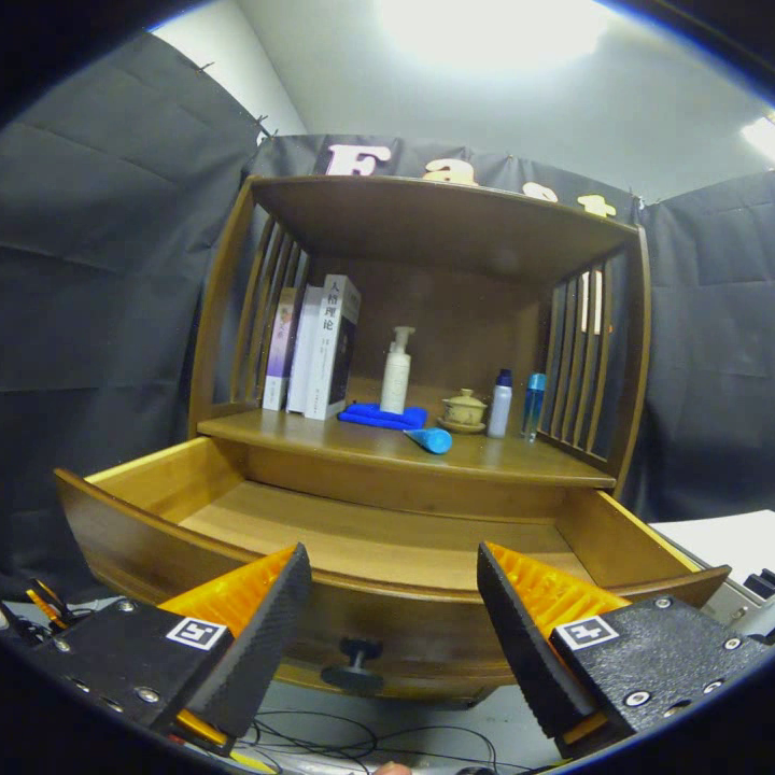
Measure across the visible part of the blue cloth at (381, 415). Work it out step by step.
Physical size ≈ 13.8 cm
Edge pixels: (341, 413), (426, 419)
Size in pixels = sqrt((426 - 341)^2 + (419 - 413)^2) = 85 px
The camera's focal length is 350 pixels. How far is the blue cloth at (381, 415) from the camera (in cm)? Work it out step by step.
Depth = focal length * physical size / size in pixels = 350 * 13.8 / 85 = 56.8 cm
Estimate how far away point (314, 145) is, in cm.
110.7
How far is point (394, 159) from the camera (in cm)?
115.2
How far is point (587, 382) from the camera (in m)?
0.48
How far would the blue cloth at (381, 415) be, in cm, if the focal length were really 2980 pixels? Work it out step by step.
Depth = focal length * physical size / size in pixels = 2980 * 13.8 / 85 = 483.8 cm
